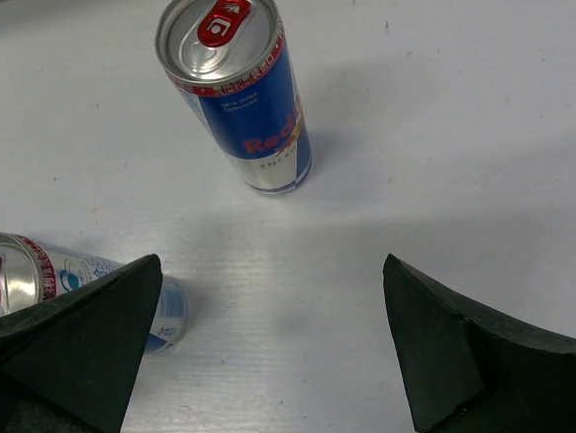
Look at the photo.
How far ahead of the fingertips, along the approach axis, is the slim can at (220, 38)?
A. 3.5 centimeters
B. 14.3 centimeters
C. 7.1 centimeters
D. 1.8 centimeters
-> C
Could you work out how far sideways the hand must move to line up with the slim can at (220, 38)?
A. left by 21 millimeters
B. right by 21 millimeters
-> A
